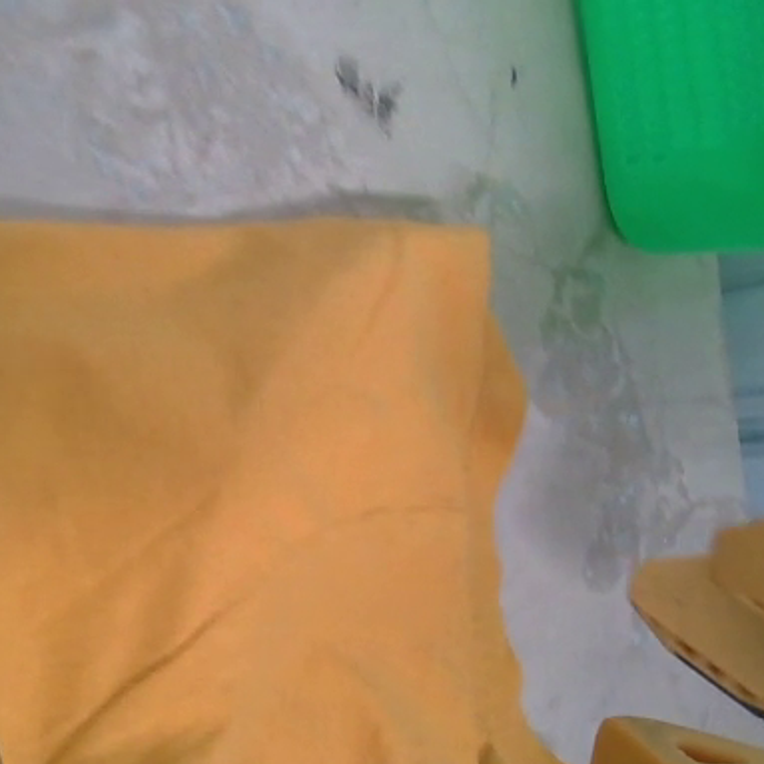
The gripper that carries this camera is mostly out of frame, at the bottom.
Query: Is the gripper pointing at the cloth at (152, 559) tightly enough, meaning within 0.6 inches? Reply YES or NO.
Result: NO
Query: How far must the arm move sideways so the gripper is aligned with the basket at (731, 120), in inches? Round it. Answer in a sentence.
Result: The lateral shift required before the jaws line up with the basket at (731, 120) is 7 inches right.
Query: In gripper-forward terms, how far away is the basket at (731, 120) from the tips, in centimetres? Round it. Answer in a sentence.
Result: The remaining forward travel before the fingers are even with the basket at (731, 120) is 26 centimetres.
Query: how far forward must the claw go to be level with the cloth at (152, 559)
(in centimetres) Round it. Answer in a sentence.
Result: The along-axis distance from the fingertips to the cloth at (152, 559) works out to 6 centimetres.
